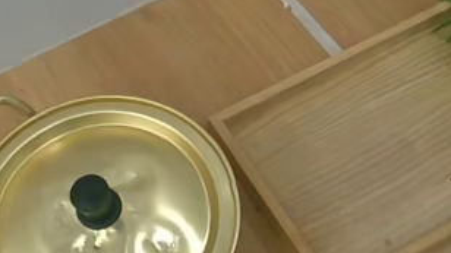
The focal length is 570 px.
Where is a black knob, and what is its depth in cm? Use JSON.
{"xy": [94, 198], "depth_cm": 31.8}
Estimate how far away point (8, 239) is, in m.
0.346
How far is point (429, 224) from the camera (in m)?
0.389
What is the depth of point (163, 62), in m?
0.483
